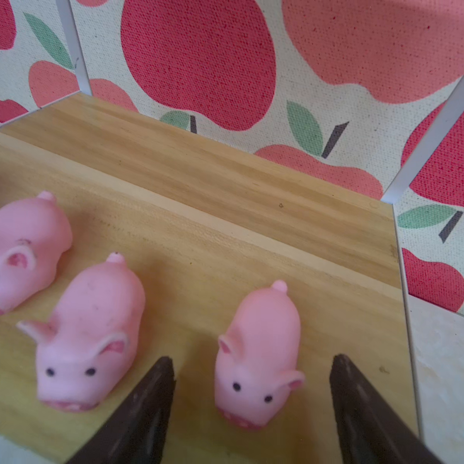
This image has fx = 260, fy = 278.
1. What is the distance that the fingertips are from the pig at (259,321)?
I'd put it at 1.6 cm.
